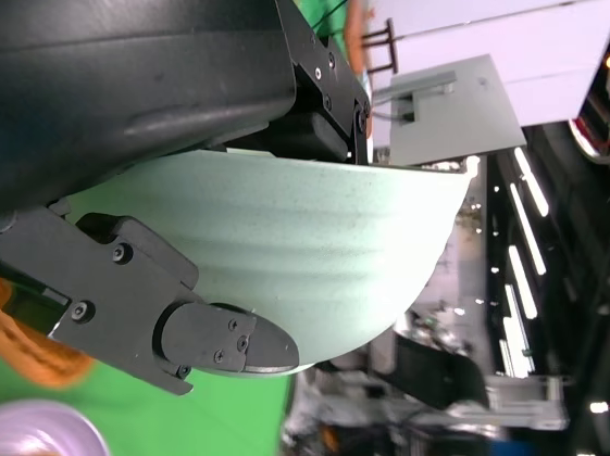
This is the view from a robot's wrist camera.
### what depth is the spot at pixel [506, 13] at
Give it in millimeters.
1734 millimeters

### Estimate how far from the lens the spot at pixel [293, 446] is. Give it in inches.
105.9 inches

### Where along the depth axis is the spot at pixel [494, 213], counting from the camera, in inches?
213.8 inches

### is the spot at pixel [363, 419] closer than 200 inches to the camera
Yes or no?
Yes

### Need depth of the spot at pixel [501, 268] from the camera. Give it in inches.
215.6 inches

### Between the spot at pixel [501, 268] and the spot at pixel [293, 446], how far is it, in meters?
3.918 meters

